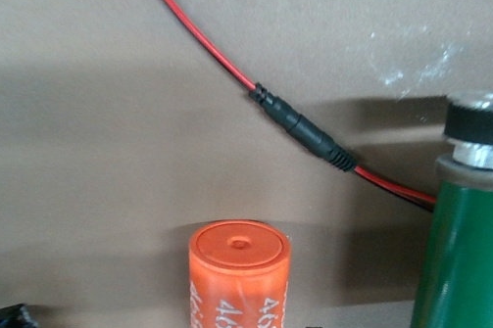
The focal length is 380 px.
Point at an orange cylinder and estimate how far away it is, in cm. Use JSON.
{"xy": [238, 257], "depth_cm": 16.4}
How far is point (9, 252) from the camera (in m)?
0.19
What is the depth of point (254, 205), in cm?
19.0
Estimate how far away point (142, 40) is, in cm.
15.7
